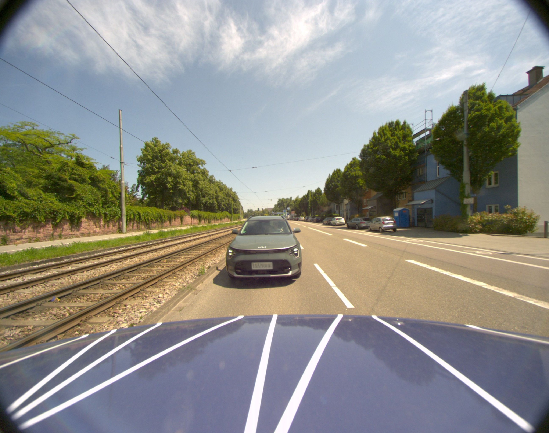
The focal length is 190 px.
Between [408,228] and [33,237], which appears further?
[408,228]

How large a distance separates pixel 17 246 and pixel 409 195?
36418mm

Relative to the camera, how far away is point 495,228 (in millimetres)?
13978

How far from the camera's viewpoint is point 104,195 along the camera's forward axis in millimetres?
16294

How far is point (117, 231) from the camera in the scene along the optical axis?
59.1ft

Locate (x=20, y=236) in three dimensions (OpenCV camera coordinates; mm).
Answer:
(-14538, 1028, 10980)

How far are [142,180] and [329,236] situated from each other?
39.3 metres

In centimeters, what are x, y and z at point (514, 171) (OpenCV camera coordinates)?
(1798, -350, 1450)

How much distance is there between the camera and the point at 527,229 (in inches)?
543

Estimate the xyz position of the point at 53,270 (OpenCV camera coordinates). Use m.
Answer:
(-7.59, 1.76, 6.58)

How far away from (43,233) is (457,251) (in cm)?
2330

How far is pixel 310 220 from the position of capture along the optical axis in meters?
56.7

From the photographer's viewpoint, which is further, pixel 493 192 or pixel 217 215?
pixel 217 215

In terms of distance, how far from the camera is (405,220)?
2135 cm

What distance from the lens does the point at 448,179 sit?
1865cm

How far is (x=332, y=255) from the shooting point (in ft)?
26.1

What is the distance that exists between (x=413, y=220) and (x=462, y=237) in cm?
1346

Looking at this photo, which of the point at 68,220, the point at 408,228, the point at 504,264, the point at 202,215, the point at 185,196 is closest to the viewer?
the point at 504,264

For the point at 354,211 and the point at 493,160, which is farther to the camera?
the point at 354,211

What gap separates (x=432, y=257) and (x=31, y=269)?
1430 centimetres

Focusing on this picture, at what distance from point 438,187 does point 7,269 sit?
90.9 ft

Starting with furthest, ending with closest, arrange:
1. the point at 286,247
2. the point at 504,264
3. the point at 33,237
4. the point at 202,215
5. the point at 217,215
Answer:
the point at 217,215, the point at 202,215, the point at 33,237, the point at 504,264, the point at 286,247

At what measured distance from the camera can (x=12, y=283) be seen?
554 cm
